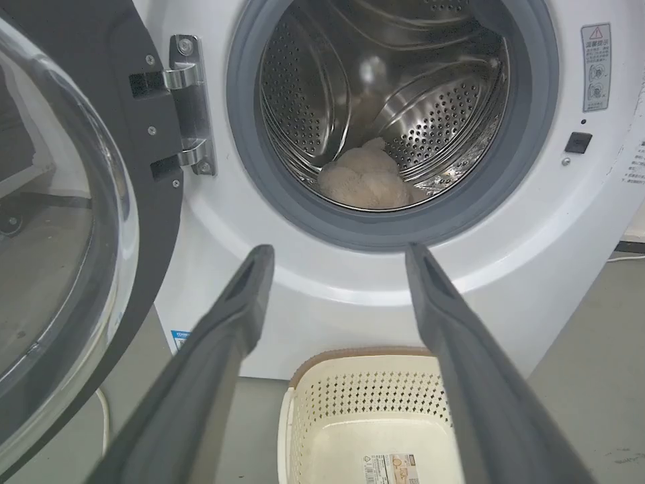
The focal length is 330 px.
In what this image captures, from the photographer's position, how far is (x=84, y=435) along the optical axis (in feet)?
1.744

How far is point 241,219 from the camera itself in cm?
42.3

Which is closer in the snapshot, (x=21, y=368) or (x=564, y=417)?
(x=21, y=368)

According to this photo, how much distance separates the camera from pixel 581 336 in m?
0.708

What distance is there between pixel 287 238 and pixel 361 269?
0.358 feet

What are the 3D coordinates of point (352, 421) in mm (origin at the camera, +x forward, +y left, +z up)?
(551, -49, -301)

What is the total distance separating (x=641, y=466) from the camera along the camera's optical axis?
0.486 metres

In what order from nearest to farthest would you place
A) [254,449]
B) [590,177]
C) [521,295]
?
[590,177] < [521,295] < [254,449]

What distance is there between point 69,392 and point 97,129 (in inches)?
6.71

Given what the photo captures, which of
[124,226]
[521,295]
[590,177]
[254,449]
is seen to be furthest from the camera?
[254,449]

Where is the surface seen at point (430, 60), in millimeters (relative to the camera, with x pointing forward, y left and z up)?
(617, -209, 358)

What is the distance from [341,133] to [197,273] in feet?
1.440

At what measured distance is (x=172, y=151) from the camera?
32.0cm

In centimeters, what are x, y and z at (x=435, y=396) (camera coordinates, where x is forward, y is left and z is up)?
(53.2, -18.4, -25.6)

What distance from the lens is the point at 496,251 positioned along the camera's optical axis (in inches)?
16.12

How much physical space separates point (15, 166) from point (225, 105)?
185 mm

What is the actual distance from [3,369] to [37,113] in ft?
0.678

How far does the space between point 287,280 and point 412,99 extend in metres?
0.472

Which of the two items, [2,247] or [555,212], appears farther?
[555,212]

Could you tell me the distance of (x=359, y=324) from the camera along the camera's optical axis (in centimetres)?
48.4

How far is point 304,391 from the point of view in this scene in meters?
0.482

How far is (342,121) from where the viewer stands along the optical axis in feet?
2.308

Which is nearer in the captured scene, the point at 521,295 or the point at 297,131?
the point at 521,295
